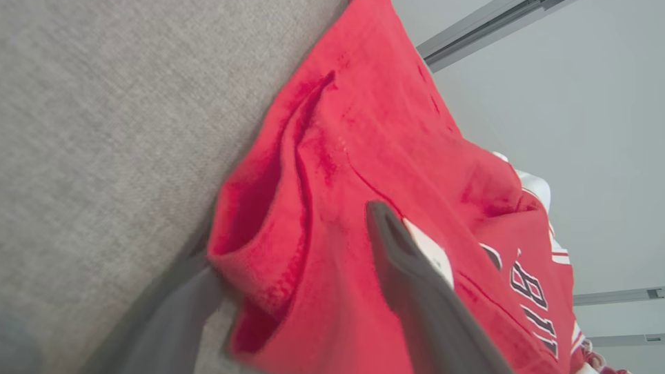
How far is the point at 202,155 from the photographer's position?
0.092 m

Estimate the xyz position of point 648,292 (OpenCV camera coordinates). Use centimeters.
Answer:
(88.3, 29.4, 100.5)

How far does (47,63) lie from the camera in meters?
0.068

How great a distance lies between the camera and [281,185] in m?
0.096

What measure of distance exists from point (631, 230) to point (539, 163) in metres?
0.321

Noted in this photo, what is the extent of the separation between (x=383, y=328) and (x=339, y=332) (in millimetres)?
22

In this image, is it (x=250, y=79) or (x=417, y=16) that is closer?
(x=250, y=79)

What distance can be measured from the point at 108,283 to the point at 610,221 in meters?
1.043

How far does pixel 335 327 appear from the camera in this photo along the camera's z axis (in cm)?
10.3

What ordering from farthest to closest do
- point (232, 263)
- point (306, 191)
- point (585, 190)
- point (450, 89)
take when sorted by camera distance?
point (585, 190) → point (450, 89) → point (306, 191) → point (232, 263)

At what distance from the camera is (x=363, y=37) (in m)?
0.155

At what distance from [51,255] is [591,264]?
3.939 ft

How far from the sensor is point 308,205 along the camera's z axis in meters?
0.102

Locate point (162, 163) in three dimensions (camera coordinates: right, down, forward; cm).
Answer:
(-4.3, -0.6, 8.3)

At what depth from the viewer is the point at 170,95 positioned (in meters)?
0.089

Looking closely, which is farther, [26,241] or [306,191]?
[306,191]

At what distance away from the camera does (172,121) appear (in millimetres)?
88

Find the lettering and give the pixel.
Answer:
[530,293]
